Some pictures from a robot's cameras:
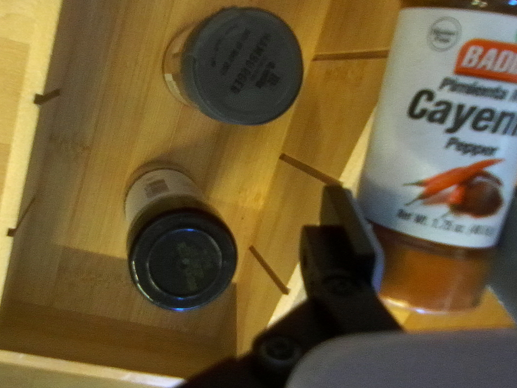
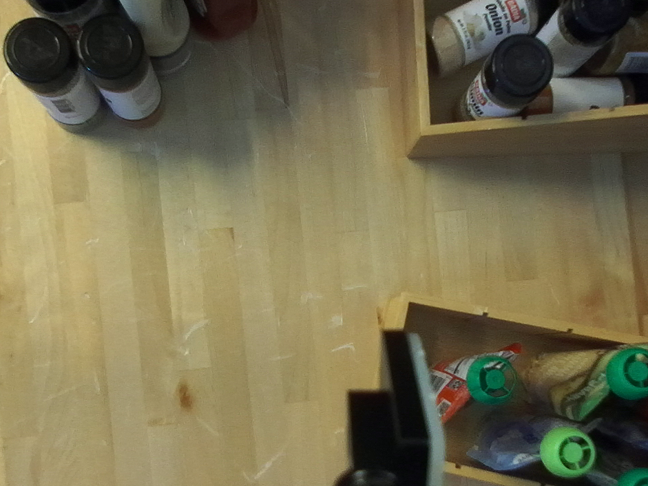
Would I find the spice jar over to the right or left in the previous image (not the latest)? Right
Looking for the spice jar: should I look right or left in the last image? Right
